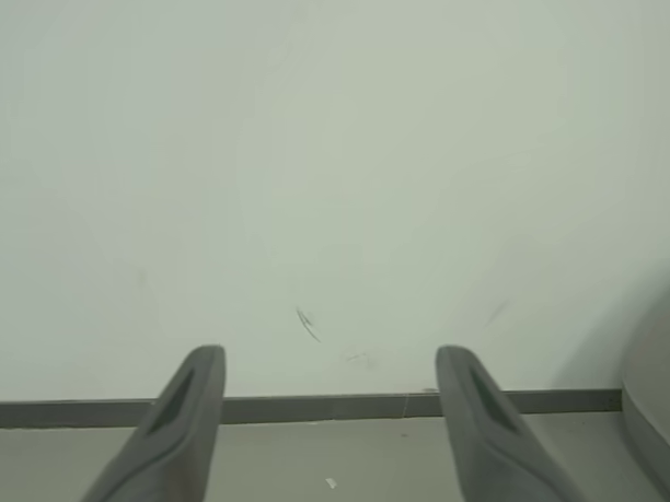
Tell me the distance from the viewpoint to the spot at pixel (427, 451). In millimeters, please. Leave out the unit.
705

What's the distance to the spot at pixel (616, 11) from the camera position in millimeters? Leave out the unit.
528

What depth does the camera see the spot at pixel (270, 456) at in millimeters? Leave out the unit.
670

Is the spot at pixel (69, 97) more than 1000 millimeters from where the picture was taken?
No

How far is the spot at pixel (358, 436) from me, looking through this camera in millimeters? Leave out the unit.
713

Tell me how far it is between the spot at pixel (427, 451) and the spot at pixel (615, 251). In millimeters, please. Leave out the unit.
354

